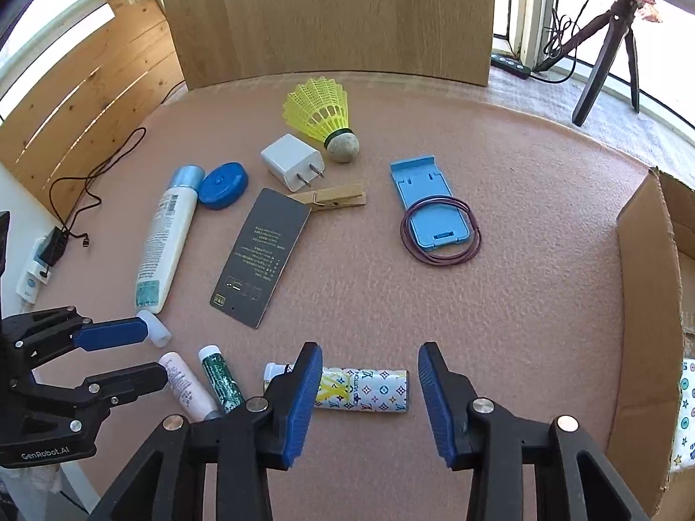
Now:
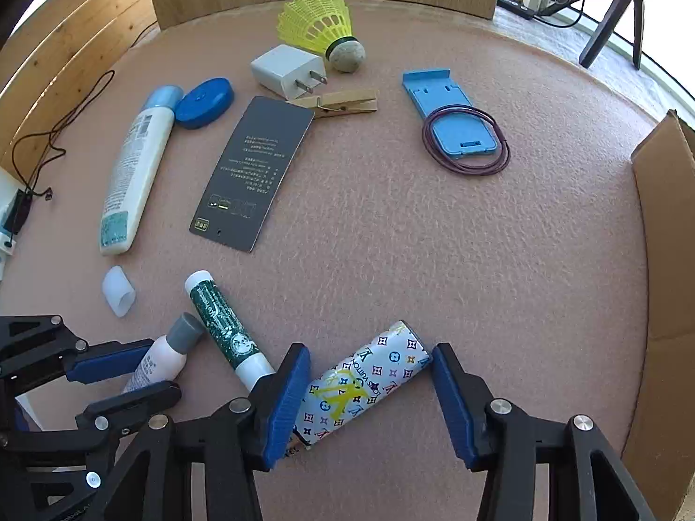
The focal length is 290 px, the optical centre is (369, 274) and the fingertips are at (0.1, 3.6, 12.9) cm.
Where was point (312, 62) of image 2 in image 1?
[311, 156]
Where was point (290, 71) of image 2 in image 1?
[293, 166]
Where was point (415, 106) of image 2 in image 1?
[399, 198]
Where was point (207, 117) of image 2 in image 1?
[225, 201]
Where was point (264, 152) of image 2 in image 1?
[269, 243]
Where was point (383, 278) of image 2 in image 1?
[357, 357]
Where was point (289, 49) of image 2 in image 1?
[293, 140]
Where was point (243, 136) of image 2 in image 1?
[253, 226]
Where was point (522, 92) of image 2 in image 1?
[505, 169]
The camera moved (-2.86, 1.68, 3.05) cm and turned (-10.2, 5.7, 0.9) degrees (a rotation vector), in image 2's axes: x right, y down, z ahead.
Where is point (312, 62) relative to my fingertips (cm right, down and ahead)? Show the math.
Same point in image 1: (311, 156)
Lens distortion: too large to triangulate
Depth by eye ≈ 15.3 cm
Right of the camera ≈ -3.8 cm
Down from the camera ≈ -14.3 cm
From the fingertips = (right, down, depth) − fingertips = (-3.8, -14.3, 15.3) − (0.1, 3.6, 12.9) = (-3.9, -17.9, 2.4) cm
Between the fingers? no
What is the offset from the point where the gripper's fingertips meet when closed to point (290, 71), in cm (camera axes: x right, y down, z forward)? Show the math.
Same point in image 1: (293, 166)
Lens distortion: too large to triangulate
Depth by eye ≈ 14.8 cm
Right of the camera ≈ -5.1 cm
Down from the camera ≈ -13.1 cm
From the fingertips = (right, down, depth) − fingertips = (-5.1, -13.1, 14.8) − (0.1, 3.6, 12.9) = (-5.2, -16.7, 1.9) cm
Between the fingers? no
